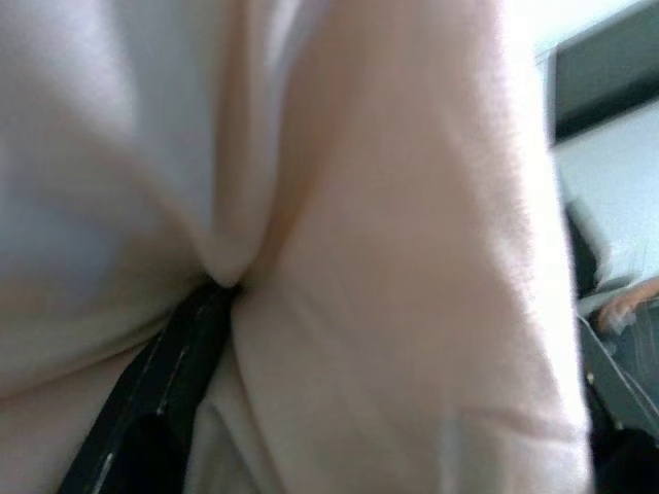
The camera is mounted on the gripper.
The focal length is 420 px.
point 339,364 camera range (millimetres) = 69
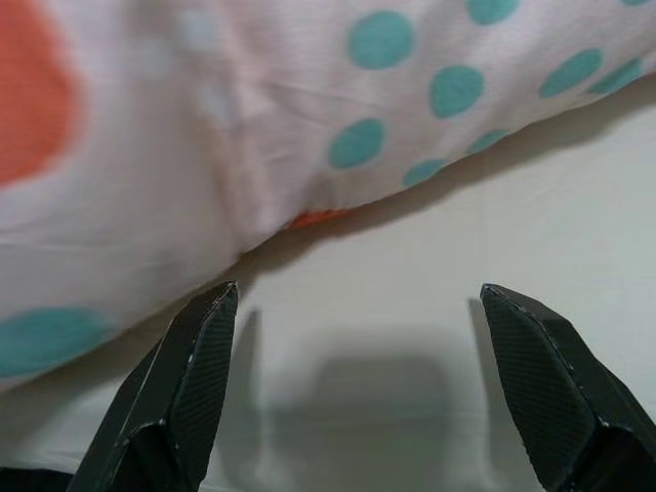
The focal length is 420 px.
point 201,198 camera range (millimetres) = 92
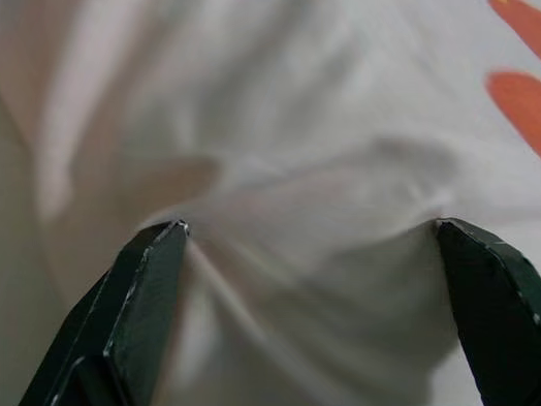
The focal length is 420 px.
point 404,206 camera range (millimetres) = 108
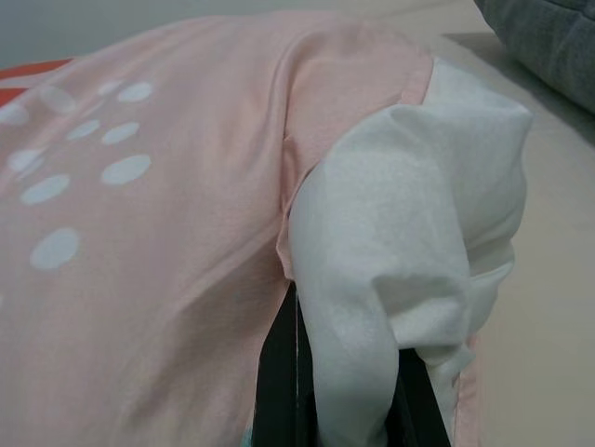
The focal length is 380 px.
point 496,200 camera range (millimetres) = 106
